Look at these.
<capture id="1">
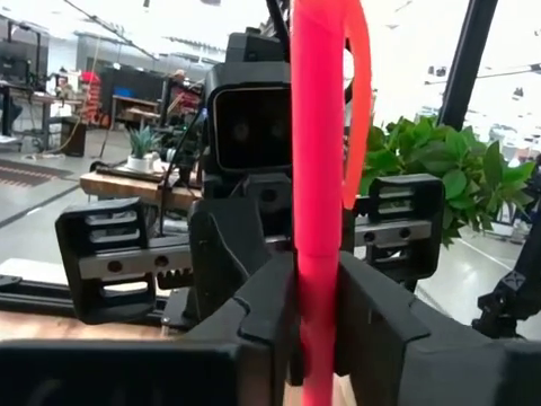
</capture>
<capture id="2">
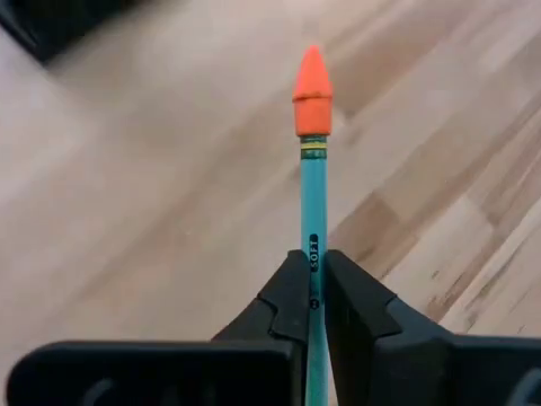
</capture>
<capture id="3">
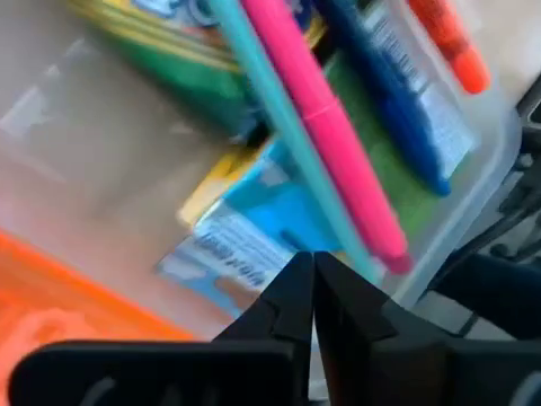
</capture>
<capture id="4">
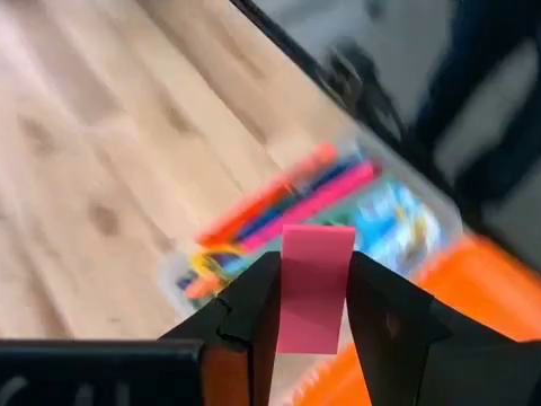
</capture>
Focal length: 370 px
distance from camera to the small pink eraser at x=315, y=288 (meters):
0.1
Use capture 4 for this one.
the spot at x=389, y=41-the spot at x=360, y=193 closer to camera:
spot at x=360, y=193
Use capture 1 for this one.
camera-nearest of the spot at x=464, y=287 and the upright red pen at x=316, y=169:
upright red pen at x=316, y=169
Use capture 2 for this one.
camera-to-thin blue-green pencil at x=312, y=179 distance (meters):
0.1
